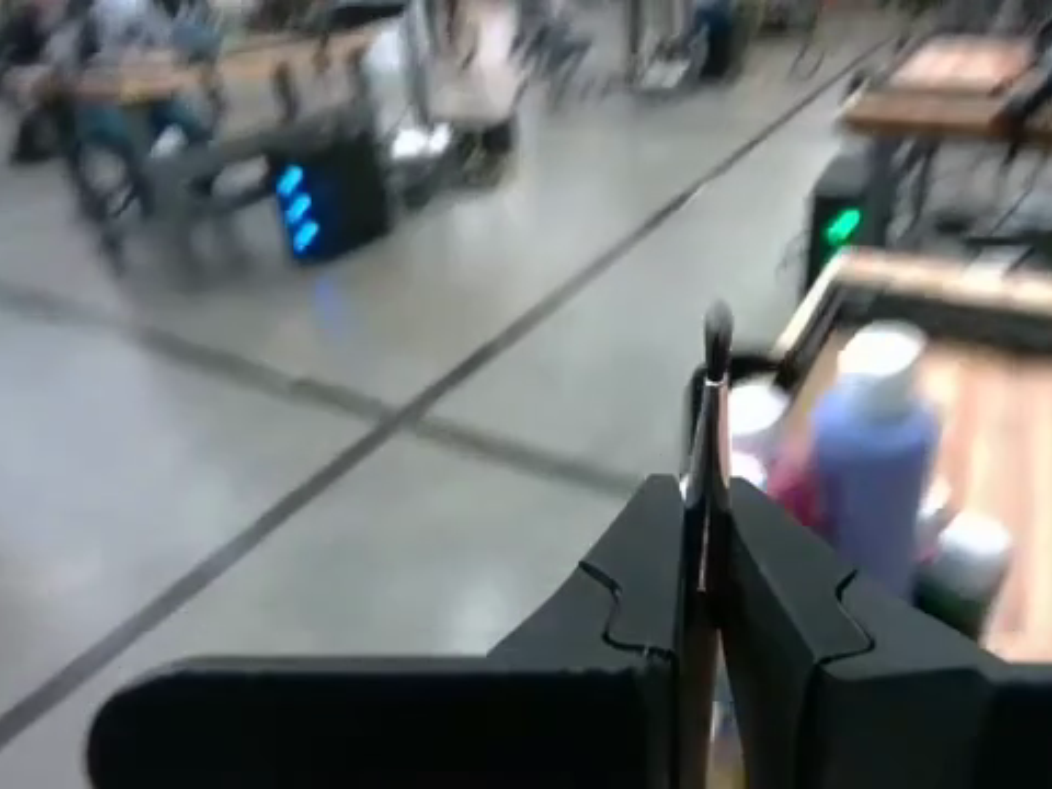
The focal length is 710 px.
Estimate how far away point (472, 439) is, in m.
2.05
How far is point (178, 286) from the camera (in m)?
3.12
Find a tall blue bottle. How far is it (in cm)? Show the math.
Location: (873, 417)
Endpoints: (814, 460), (932, 460)
Apparent span = 932 - 814 = 118 px
Real span ≈ 4.5 cm
Distance from the camera = focal length * real span / apparent span = 710 * 4.5 / 118 = 27.1 cm
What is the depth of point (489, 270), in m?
3.08
